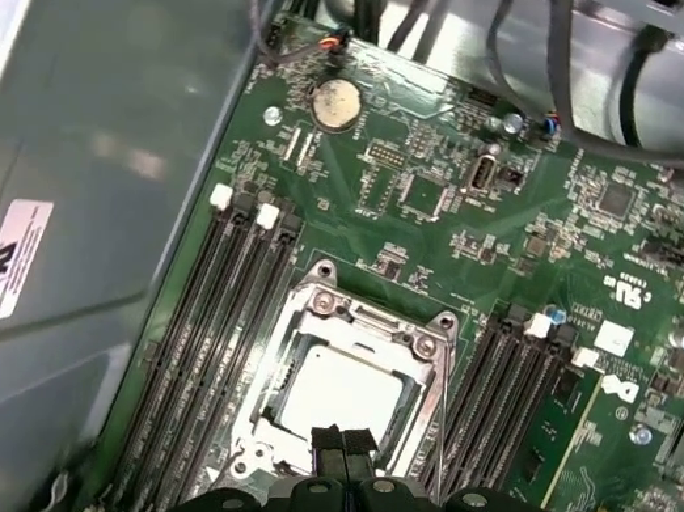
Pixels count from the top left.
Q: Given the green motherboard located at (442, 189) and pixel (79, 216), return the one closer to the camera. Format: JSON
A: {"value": "pixel (79, 216)"}
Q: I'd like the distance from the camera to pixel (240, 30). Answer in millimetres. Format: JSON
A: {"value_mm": 194}
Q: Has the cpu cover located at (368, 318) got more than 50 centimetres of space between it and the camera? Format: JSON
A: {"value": false}
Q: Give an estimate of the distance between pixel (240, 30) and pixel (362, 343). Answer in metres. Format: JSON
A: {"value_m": 0.133}
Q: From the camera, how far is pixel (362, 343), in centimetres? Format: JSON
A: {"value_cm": 21.5}
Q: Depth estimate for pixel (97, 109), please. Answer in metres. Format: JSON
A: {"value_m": 0.121}
